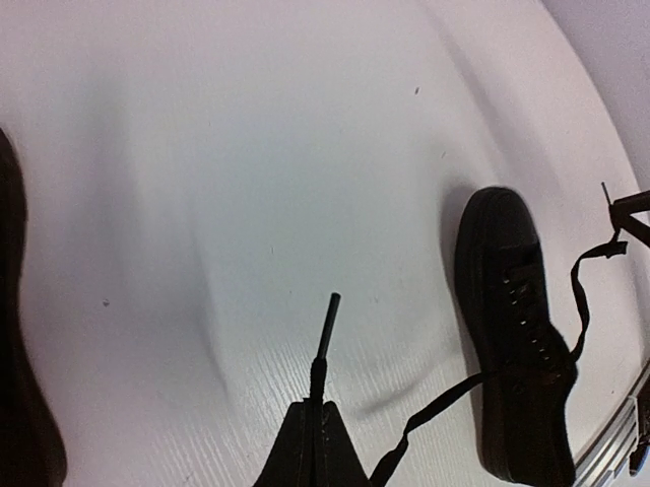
**Ranking the surface at [601, 156] and the surface at [312, 420] by distance from the camera, which comes out farther?**
surface at [601, 156]

**the surface at [149, 273] or the surface at [362, 269] nearer to camera**
surface at [149, 273]

**I'd like the distance from the camera to the surface at [86, 187]. [cm] Number only.**
18.8

**Which is more close to camera, the surface at [500, 288] or the surface at [305, 22]?**
surface at [500, 288]

**Determine the distance from the surface at [312, 420] to the surface at [362, 269]. [cm] Number only.**
15.6

